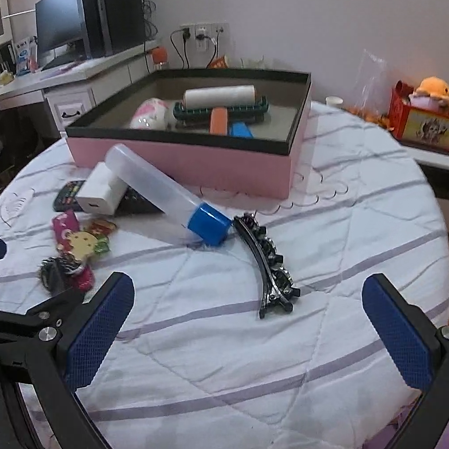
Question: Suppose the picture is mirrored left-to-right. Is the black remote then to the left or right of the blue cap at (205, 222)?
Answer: right

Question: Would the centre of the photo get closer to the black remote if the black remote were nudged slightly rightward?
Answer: yes

